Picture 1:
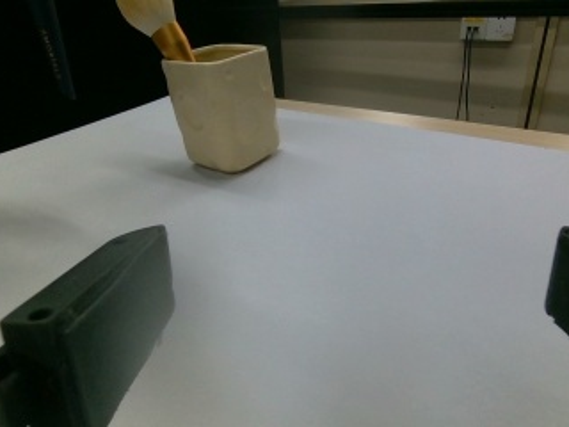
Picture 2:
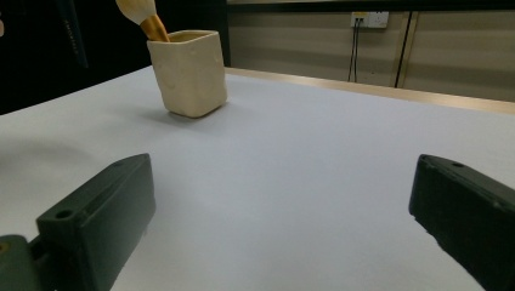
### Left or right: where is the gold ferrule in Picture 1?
left

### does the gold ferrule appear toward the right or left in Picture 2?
left

